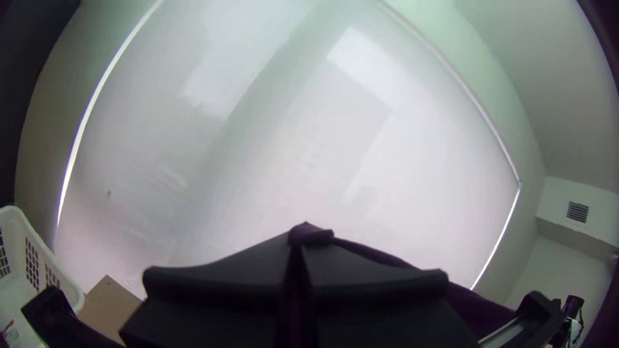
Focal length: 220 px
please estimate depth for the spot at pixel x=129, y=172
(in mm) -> I'd say 552 mm.
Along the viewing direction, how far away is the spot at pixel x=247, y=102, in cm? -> Approximately 57.3 cm.
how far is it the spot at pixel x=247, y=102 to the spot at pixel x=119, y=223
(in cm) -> roughly 57.8 cm
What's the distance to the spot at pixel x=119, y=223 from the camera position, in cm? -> Its depth is about 56.0 cm.
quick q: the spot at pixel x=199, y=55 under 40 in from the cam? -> yes
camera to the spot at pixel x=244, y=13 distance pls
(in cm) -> 54.1 cm, roughly.
